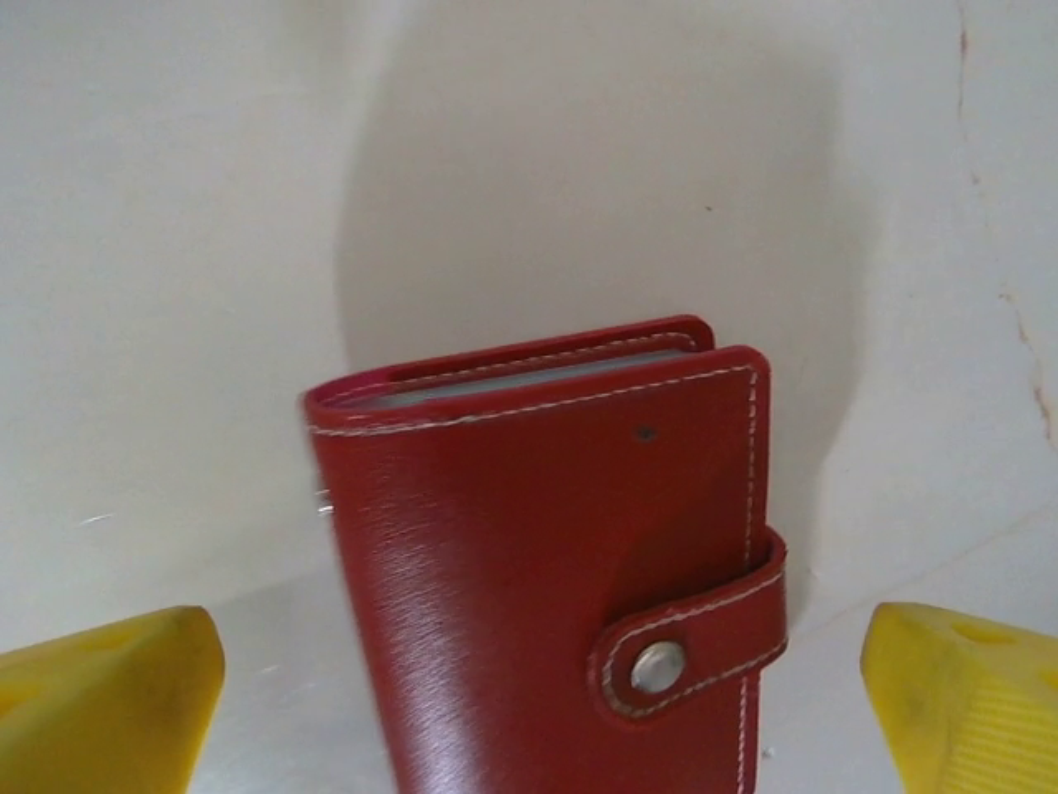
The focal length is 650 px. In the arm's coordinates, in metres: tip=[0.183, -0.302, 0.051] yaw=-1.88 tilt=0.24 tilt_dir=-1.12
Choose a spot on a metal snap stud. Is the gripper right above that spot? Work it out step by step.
Metal snap stud: pixel (658, 667)
Where the gripper would land: (527, 593)
Offset right in the image ≈ 0.022 m
Offset up in the image ≈ -0.016 m
Image right, in the arm's axes = (cos(yaw), sin(yaw)) = (cos(-1.88), sin(-1.88)) = (-0.304, -0.953)
Image up, in the arm's axes = (-sin(yaw), cos(yaw)) = (0.953, -0.304)
Move = offset right × image right + offset up × image up = 0.022 × (-0.304, -0.953) + (-0.016) × (0.953, -0.304) = (-0.022, -0.016) m
Goal = tip + move = (0.183, -0.302) + (-0.022, -0.016) = (0.161, -0.318) m
Length of the move = √((-0.022)² + (-0.016)²) = 0.027 m
Lined up (within 0.02 m)? 0.027 ≥ 0.02, so no
